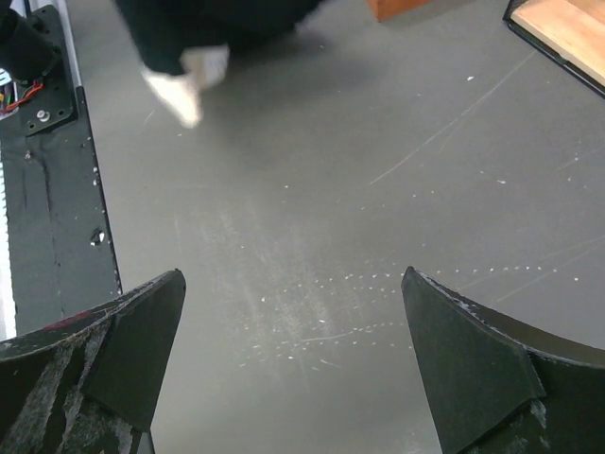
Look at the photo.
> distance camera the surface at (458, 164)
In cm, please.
about 34.2 centimetres
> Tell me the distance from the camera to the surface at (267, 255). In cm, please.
about 35.2 centimetres
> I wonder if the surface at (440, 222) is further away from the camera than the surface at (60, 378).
yes
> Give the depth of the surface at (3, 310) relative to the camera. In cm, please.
about 37.9 centimetres
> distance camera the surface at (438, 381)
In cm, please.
about 11.4 centimetres
